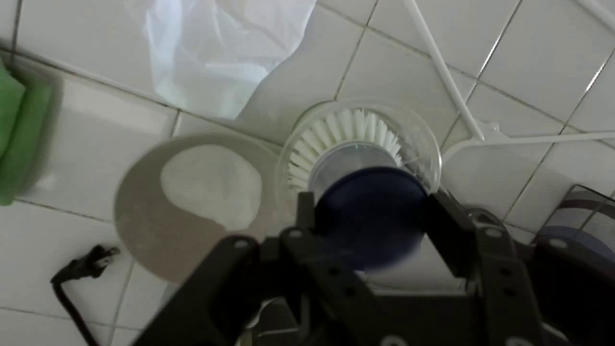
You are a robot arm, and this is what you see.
depth order point (40, 330) vs the blue-topped brush @ (365, 192) - farther: point (40, 330)
point (79, 85) depth from viewpoint: 25.3 cm
straight-line distance point (195, 142) to the blue-topped brush @ (365, 192): 14.6 cm
point (408, 92) to point (195, 142) depth separation: 4.8 cm
